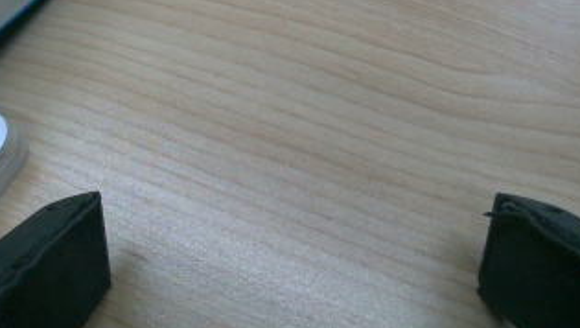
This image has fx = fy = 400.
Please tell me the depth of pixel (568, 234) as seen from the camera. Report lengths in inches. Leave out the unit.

3

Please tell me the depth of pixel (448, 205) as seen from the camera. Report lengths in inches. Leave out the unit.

4

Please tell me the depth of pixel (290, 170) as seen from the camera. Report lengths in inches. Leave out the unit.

4

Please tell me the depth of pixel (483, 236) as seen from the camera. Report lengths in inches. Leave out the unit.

4

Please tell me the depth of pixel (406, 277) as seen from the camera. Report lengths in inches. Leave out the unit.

4

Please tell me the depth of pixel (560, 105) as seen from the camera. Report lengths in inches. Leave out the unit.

5

